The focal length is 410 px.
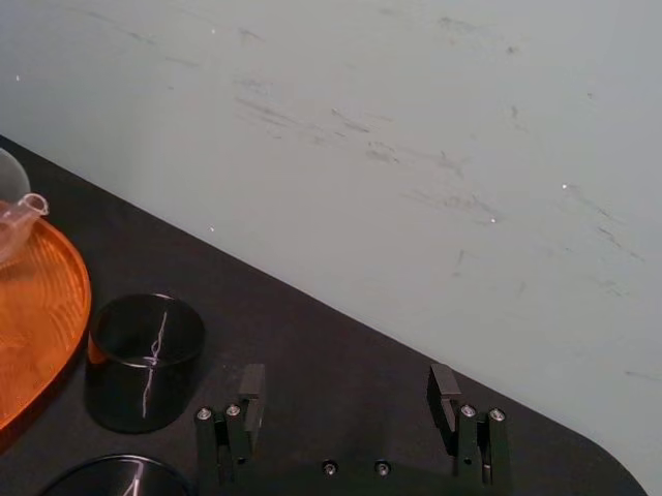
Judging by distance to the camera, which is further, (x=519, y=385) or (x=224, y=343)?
(x=519, y=385)

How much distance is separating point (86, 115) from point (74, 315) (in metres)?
0.28

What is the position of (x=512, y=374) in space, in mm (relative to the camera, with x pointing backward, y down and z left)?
(-416, 124, -184)

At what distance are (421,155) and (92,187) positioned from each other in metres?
0.38

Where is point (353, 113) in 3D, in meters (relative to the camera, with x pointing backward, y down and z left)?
(-0.379, -0.132, -0.019)

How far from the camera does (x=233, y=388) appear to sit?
301 mm

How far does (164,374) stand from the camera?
229mm

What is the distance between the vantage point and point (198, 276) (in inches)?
15.90

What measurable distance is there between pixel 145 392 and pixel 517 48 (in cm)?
36.5

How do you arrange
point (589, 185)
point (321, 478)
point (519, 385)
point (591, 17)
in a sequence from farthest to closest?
point (519, 385), point (589, 185), point (591, 17), point (321, 478)

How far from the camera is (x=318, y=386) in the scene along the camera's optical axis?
333 millimetres

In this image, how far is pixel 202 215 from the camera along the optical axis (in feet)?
1.53

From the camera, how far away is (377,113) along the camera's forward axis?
0.37 meters

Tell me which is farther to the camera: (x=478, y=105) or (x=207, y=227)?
(x=207, y=227)

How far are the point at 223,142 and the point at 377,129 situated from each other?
0.537 ft

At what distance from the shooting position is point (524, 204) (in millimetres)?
360

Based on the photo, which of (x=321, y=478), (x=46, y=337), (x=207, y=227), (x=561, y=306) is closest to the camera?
(x=321, y=478)

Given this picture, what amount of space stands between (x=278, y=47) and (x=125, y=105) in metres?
0.20

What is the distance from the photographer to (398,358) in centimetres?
40.5

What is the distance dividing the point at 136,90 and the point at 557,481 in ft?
1.83

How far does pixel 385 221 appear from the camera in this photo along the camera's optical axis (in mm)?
402

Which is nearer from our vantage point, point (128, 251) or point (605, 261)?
point (605, 261)

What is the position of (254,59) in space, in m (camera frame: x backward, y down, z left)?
(-0.390, -0.188, 0.075)
